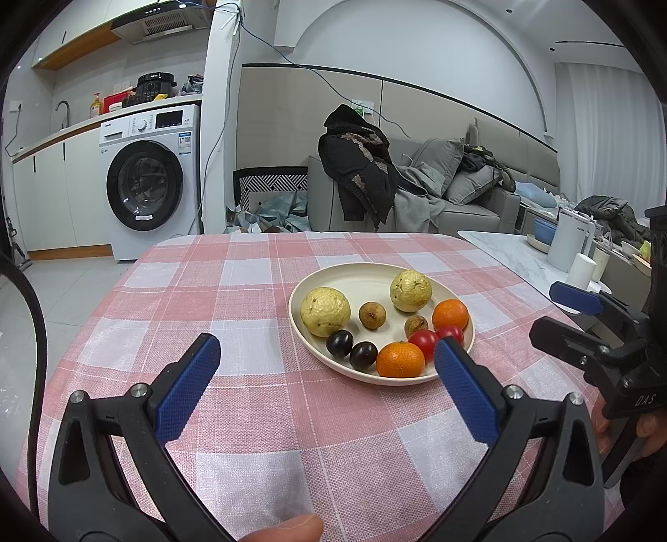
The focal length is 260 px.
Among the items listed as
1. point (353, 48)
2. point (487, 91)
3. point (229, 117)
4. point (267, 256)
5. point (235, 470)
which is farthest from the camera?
point (487, 91)

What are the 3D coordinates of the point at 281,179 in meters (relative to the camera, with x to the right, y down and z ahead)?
(-0.326, -0.581, 1.751)

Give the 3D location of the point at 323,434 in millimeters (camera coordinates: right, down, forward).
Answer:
(-3, 124, 154)

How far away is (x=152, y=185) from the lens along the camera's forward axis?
1.207m

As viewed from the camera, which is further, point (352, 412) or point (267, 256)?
point (267, 256)

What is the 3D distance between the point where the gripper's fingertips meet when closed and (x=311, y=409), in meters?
0.091

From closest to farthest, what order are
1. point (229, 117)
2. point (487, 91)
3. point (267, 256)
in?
point (267, 256)
point (229, 117)
point (487, 91)

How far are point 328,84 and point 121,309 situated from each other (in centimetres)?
185.7

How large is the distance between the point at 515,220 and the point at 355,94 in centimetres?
149.2

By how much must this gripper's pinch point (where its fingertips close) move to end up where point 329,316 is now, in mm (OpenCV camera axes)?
(3, 14, 90)

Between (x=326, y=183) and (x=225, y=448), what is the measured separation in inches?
48.13

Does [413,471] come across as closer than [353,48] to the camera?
Yes

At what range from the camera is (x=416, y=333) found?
8.60 inches

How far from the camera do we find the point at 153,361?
18.7 cm

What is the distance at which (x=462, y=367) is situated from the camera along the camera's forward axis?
2.96 inches

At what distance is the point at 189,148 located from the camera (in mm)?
1039

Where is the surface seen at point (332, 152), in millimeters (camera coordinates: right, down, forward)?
(23, -486, 1084)

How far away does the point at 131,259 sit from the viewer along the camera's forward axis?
1.185 meters

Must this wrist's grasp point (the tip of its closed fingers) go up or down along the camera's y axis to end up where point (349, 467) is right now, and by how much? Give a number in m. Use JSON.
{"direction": "down", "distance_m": 0.103}

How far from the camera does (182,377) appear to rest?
68mm

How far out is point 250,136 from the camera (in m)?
1.579

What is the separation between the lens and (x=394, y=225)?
123.5cm

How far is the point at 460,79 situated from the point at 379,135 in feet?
4.579

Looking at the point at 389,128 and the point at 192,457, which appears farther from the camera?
the point at 389,128

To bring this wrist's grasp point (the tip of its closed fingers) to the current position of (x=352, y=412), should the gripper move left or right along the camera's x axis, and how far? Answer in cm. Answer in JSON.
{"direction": "right", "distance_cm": 2.0}

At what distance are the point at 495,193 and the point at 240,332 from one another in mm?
1836

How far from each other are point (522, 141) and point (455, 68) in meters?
1.129
